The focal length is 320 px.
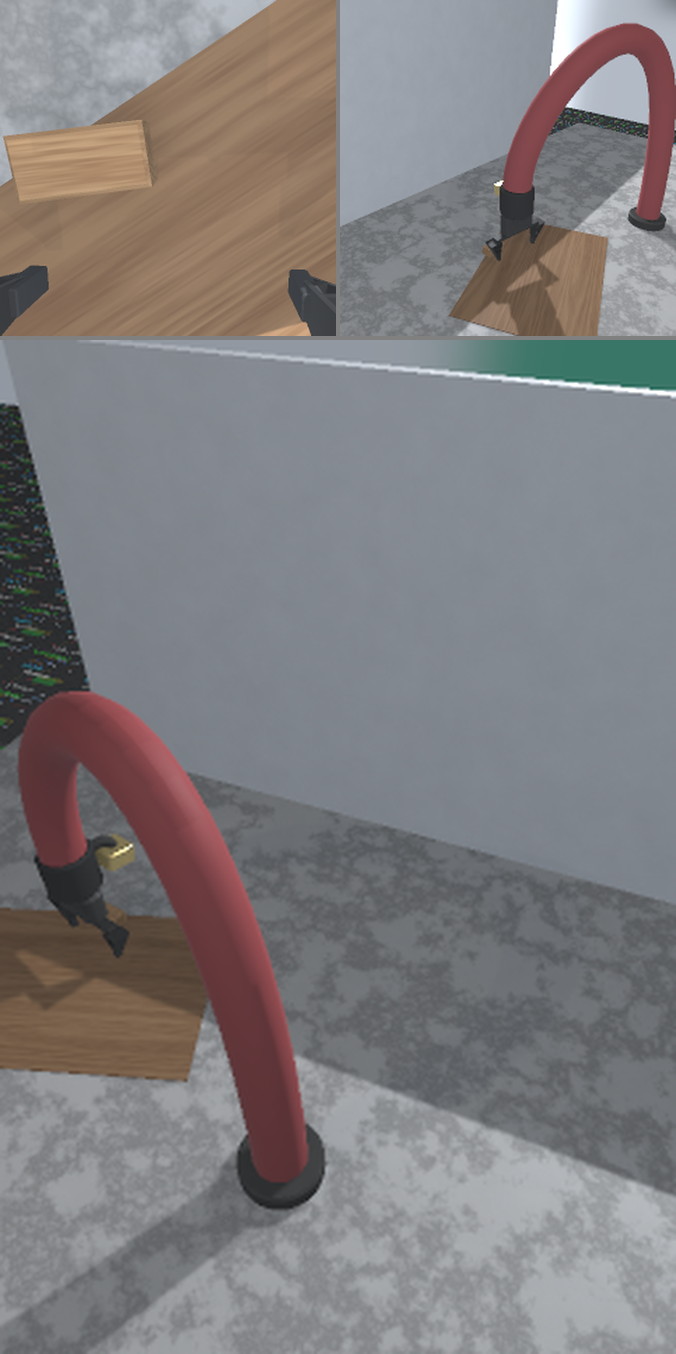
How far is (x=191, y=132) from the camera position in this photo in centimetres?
12.0

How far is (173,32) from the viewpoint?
0.119m

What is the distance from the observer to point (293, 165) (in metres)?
0.117

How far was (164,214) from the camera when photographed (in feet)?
0.406

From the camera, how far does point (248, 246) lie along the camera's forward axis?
122mm
